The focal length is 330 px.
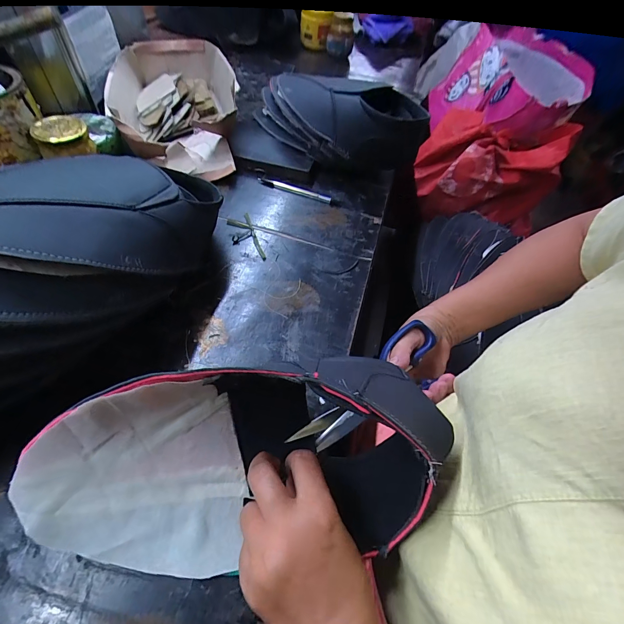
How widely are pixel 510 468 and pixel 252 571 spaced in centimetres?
16.8

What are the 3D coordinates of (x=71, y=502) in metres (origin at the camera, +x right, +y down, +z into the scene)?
(-0.177, 0.140, 0.242)

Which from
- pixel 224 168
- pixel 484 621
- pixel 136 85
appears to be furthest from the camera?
pixel 136 85

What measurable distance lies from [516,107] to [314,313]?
0.809 metres

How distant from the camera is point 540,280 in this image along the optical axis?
370 mm

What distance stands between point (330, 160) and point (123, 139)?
0.327 meters

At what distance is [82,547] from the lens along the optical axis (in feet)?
0.797

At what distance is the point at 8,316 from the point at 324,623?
0.281m

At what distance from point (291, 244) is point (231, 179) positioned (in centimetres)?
17.0

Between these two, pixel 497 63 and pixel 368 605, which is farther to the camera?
pixel 497 63

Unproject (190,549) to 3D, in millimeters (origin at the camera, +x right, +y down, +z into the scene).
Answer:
(-94, 184, 254)

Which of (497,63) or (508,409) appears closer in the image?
(508,409)

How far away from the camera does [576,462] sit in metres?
0.161

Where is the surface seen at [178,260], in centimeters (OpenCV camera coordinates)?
(-14.1, -5.5, 34.7)

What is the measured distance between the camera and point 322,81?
546 millimetres

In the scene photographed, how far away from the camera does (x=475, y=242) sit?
0.571m

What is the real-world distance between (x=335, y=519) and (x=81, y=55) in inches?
27.86

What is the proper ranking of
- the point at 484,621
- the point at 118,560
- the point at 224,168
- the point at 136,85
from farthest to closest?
the point at 136,85, the point at 224,168, the point at 118,560, the point at 484,621

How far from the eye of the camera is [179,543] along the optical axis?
25.5 centimetres

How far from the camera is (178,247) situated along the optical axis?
0.346 metres

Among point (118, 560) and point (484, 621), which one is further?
point (118, 560)

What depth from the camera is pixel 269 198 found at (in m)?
0.522

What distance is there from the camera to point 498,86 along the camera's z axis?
0.833 meters
